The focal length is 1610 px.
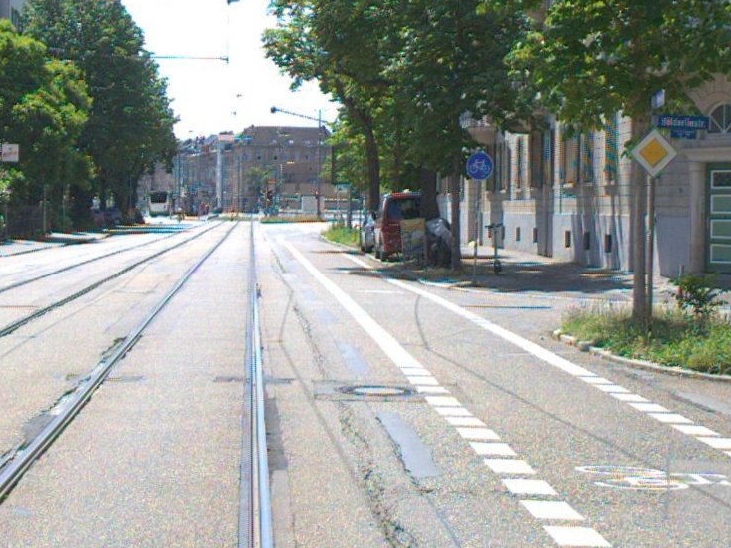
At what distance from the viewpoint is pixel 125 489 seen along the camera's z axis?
9013 mm

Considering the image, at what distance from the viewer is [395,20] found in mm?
42525

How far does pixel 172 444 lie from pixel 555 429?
2850 millimetres

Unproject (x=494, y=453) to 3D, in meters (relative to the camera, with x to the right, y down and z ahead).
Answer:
(0.83, 1.11, 10.57)

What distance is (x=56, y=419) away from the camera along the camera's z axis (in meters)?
12.1

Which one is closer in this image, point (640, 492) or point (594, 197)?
point (640, 492)

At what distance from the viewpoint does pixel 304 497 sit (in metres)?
8.88

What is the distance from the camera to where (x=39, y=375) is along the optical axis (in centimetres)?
1472

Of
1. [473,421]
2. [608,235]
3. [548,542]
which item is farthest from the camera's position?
[608,235]

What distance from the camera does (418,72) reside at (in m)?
40.5

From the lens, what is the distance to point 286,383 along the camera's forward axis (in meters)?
14.6

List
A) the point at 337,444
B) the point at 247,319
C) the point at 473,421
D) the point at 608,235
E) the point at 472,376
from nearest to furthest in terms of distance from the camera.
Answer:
the point at 337,444 → the point at 473,421 → the point at 472,376 → the point at 247,319 → the point at 608,235

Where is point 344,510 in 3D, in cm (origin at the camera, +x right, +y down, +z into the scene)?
(-11, 119, 854)

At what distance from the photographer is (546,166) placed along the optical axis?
50.3 meters

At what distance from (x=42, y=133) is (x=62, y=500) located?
6896 cm

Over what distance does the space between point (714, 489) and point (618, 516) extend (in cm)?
110

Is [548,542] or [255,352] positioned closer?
[548,542]

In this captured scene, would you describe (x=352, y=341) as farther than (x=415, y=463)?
Yes

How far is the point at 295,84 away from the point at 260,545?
5666cm

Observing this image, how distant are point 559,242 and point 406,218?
18.7 ft

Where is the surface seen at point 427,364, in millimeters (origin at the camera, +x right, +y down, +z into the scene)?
(617, 865, 16292)

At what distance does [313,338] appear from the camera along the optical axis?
19236mm

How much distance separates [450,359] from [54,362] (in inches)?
161
